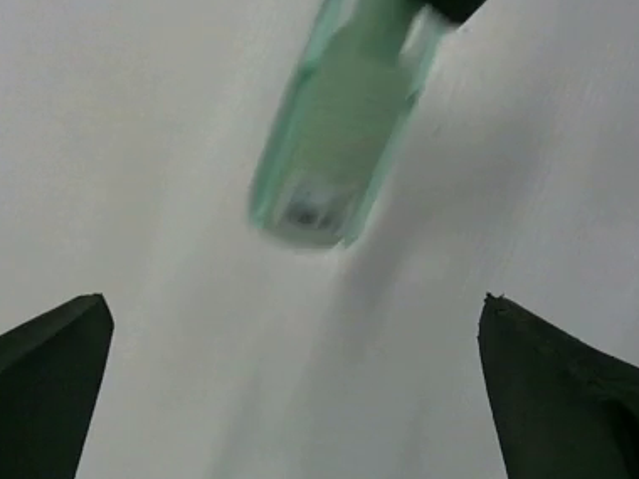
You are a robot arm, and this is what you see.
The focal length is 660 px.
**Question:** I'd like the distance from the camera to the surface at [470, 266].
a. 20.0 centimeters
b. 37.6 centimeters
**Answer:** b.

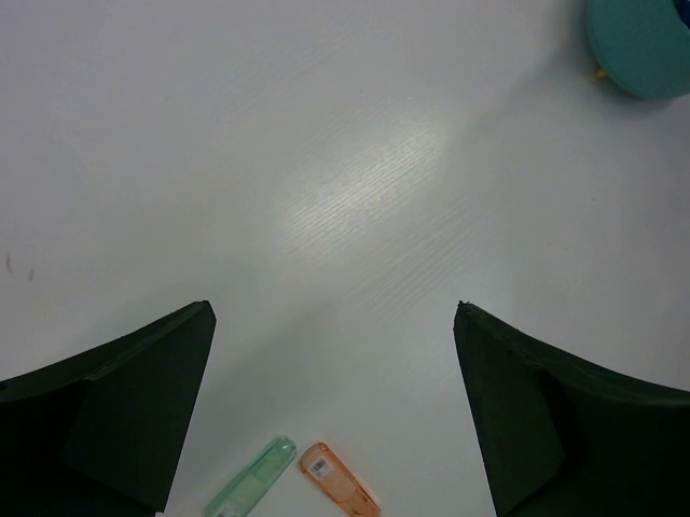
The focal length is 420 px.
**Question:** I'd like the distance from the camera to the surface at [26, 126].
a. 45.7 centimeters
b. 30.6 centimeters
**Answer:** b.

